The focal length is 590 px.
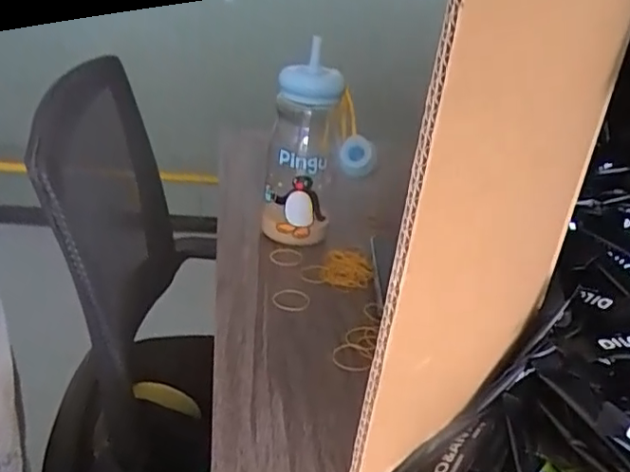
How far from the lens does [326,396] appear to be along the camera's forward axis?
0.449 metres

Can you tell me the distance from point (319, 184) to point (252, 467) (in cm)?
32.9

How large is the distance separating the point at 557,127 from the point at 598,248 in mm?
269

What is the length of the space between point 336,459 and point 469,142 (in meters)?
0.236

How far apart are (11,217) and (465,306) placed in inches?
86.46

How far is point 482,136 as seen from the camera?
25.3 cm

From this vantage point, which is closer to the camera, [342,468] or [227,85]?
[342,468]

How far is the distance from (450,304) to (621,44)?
0.717 feet

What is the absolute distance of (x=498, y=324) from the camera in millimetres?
458

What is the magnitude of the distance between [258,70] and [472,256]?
38.7 centimetres

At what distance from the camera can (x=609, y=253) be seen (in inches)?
20.86

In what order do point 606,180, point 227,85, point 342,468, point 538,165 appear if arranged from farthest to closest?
point 227,85 → point 606,180 → point 342,468 → point 538,165

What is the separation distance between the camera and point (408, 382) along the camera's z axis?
54.7cm

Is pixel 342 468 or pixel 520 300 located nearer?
pixel 342 468

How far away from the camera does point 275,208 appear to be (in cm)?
64.0

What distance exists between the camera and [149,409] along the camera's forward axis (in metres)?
0.761

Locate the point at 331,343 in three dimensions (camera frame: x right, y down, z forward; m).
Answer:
(0.014, 0.093, 0.509)

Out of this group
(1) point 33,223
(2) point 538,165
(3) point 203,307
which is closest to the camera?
(2) point 538,165

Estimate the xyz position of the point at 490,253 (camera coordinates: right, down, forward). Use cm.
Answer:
(11.5, 1.2, 38.8)

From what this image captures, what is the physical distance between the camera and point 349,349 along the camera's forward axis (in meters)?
0.505

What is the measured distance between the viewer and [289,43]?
601 mm

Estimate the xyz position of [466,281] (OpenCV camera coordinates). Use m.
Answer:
(0.108, 0.032, 0.423)

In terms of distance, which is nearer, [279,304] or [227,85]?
[279,304]
